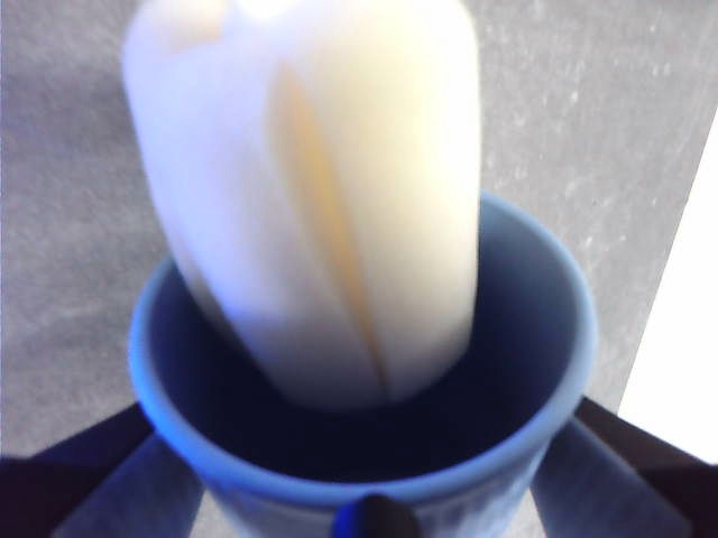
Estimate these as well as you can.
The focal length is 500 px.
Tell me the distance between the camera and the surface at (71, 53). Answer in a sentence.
The distance from the camera to the surface at (71, 53) comes out to 5.6 inches.
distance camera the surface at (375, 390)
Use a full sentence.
The surface at (375, 390) appears at a camera distance of 4.1 inches.
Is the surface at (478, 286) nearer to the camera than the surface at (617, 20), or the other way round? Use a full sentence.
Between the surface at (478, 286) and the surface at (617, 20), the nearer to the camera turns out to be the surface at (478, 286).
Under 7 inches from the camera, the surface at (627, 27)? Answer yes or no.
no
